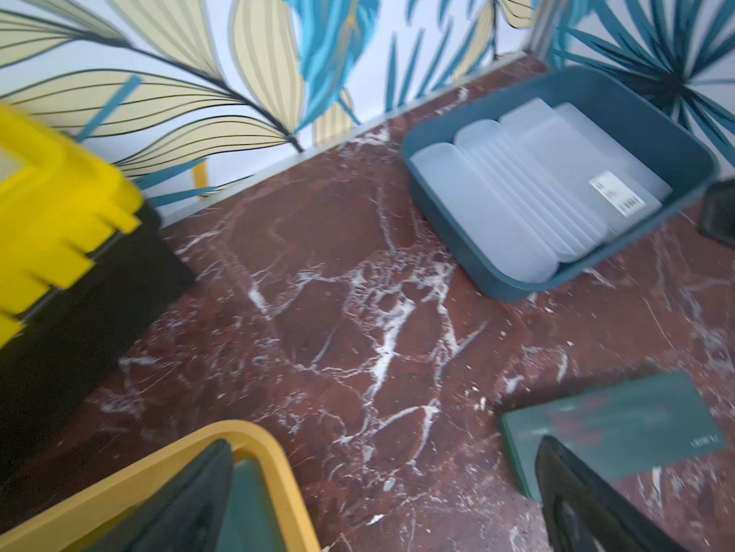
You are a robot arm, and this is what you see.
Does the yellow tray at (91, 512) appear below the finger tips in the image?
Yes.

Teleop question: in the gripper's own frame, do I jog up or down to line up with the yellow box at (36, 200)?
To aim directly at the yellow box at (36, 200), the end effector must shift, in its own frame, up.

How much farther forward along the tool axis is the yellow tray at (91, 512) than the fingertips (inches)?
2.8 in or so.

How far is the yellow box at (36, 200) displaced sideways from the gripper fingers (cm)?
23.8 cm to the left, approximately.

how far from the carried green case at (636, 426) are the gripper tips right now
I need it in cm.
I estimate 32.4 cm.

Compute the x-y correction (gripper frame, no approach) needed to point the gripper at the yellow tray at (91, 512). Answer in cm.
Move 22.3 cm to the left and 17.0 cm down.

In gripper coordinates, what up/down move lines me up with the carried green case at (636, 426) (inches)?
Move the gripper 6.5 in down.

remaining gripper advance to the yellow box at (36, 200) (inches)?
Estimated 5.8 in.

